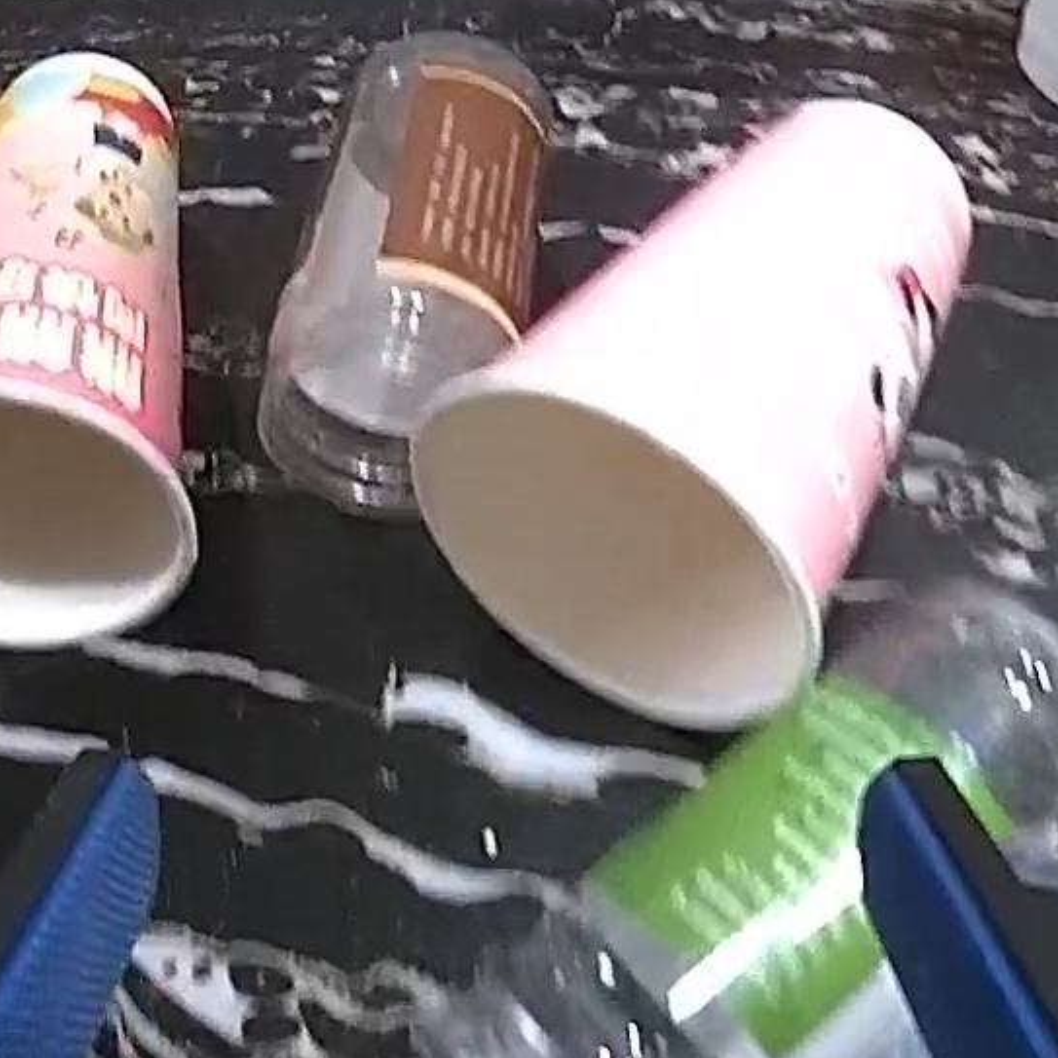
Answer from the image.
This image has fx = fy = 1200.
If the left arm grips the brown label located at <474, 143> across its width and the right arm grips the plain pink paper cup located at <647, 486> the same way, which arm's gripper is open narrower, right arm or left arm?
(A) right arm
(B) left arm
(B) left arm
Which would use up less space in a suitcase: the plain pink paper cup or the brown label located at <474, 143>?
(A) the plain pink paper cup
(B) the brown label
(B) the brown label
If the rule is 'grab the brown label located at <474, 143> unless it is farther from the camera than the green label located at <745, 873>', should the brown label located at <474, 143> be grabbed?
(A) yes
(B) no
(B) no
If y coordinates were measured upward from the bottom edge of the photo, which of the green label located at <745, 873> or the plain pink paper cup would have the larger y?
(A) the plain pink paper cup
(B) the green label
(A) the plain pink paper cup
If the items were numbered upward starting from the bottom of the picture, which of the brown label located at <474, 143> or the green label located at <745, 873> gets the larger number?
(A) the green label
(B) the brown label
(B) the brown label
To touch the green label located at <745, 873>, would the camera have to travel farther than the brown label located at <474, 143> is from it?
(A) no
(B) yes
(A) no
